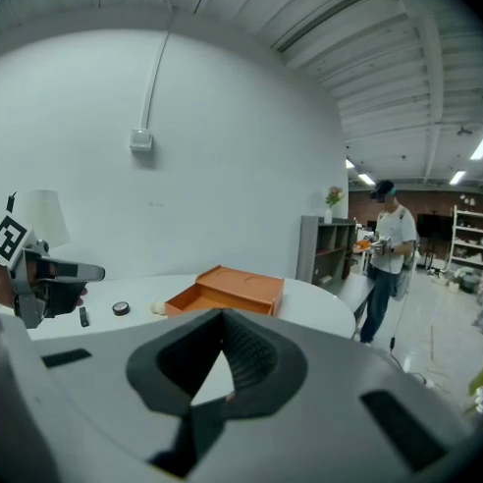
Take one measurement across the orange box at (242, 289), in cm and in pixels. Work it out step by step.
Real size ≈ 28.2 cm
Edge pixels: (183, 290), (282, 289)
Size in the image = √((282 − 183)² + (290 − 289)²) = 99 px
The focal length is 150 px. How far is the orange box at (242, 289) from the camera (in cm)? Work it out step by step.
Distance from the camera = focal length × real size ÷ size in the image = 150 × 28.2 ÷ 99 = 42.7 cm
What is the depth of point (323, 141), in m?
1.065
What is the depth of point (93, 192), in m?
0.468
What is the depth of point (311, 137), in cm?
98.3
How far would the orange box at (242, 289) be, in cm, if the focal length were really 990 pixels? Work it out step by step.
Distance from the camera = focal length × real size ÷ size in the image = 990 × 28.2 ÷ 99 = 282.0 cm
